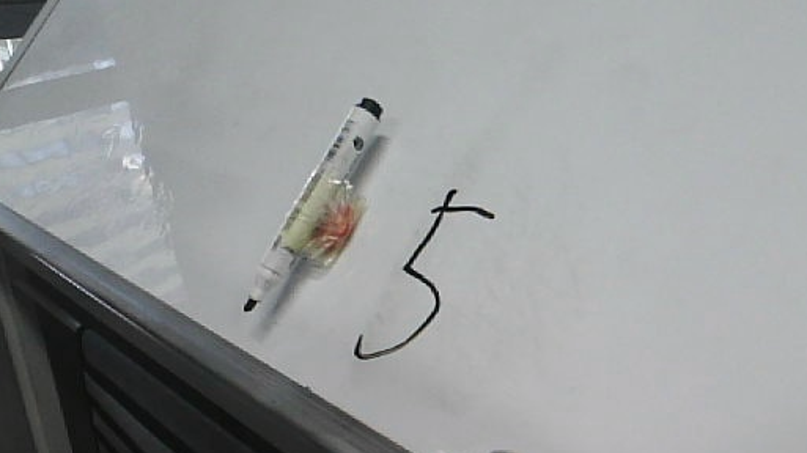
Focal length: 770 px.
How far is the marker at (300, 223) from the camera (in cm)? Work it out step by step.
Physical span ≈ 13.7 cm
Edges: (247, 310), (375, 103)
Span in the image = sqrt((375 - 247)^2 + (310 - 103)^2) = 243 px
Depth = focal length * physical span / span in the image = 770 * 13.7 / 243 = 43.4 cm
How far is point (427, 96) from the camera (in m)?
0.429
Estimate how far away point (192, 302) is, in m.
0.474
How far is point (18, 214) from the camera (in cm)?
64.4
